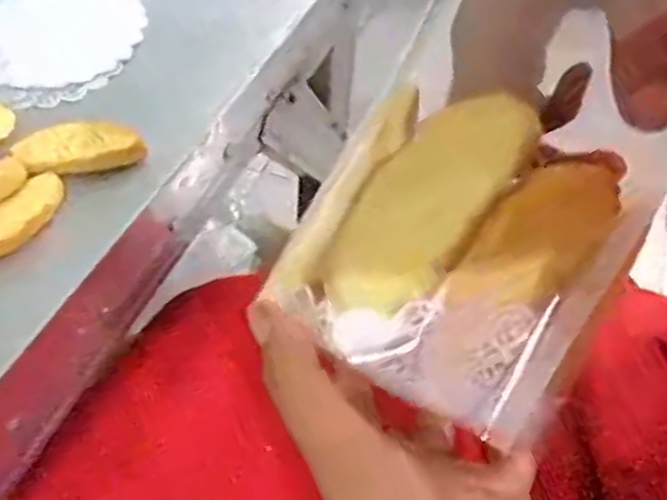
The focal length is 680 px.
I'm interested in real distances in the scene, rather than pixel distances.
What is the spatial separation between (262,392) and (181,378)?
5.7cm

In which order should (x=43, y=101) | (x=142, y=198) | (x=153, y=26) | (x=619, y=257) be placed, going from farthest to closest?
(x=153, y=26)
(x=43, y=101)
(x=142, y=198)
(x=619, y=257)

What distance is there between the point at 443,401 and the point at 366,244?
63mm

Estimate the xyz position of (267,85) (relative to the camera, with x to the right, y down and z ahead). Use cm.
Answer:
(-5.4, -13.5, 55.9)

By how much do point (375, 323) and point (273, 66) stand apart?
0.396 m

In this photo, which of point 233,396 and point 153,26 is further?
point 153,26

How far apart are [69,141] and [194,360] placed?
0.169 meters

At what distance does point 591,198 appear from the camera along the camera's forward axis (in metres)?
0.217

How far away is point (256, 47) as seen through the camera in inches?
22.64

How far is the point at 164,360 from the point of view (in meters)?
0.456

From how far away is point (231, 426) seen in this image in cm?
46.1

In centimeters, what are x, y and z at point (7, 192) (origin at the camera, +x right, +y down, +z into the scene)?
(-20.1, -3.5, 41.0)

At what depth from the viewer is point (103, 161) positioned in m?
0.438

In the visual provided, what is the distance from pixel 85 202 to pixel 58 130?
57mm

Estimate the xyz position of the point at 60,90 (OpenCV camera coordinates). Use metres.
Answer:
(-0.202, -0.118, 0.495)

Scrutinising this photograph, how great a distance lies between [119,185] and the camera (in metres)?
0.437

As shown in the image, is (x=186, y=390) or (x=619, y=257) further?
(x=186, y=390)

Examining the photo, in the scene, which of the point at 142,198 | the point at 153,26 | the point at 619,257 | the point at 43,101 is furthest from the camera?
the point at 153,26

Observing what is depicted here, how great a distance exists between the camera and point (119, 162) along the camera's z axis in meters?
0.442

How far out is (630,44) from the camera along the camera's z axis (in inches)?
9.10

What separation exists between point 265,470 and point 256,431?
0.026 m

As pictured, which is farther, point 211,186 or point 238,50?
point 238,50

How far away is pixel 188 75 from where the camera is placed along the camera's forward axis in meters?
0.537
